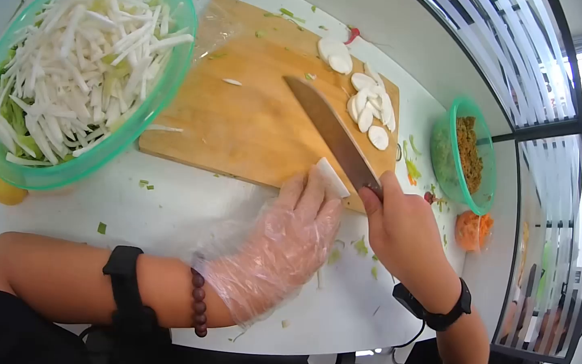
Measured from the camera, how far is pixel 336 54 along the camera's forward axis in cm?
30.0

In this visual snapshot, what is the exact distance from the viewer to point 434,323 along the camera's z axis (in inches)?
8.71

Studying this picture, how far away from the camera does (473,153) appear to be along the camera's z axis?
432 millimetres

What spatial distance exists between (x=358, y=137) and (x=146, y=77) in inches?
9.78

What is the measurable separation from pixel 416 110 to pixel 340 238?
0.29 m

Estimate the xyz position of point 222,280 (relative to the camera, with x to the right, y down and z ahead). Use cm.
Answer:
(-5.0, 7.0, 16.3)

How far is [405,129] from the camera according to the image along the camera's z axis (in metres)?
0.39

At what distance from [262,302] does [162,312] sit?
0.261ft

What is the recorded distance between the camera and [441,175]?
38.8cm

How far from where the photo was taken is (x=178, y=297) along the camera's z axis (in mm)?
151

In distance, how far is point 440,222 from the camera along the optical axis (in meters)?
0.41

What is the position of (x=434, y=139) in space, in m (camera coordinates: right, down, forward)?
(0.259, -0.081, 0.392)

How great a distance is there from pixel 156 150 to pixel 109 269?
115 mm

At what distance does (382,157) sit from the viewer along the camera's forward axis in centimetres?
32.3

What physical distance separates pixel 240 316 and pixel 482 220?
486 millimetres

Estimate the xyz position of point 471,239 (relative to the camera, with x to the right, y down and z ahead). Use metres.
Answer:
(0.366, 0.109, 0.398)

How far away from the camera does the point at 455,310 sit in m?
0.21
